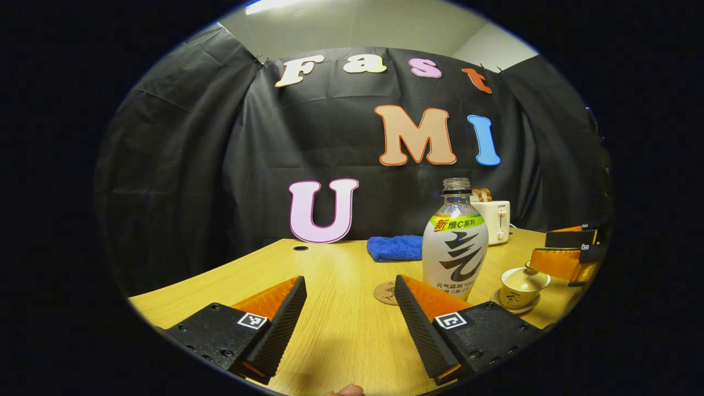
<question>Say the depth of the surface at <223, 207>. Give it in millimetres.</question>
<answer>639 millimetres</answer>
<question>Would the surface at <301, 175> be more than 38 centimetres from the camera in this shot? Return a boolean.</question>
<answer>true</answer>
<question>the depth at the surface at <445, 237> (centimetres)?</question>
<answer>13.8 centimetres</answer>
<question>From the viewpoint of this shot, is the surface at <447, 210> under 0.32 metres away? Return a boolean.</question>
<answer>true</answer>
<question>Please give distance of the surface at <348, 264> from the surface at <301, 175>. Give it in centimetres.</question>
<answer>45.9 centimetres</answer>
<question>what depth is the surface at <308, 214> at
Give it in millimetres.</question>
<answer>687 millimetres</answer>
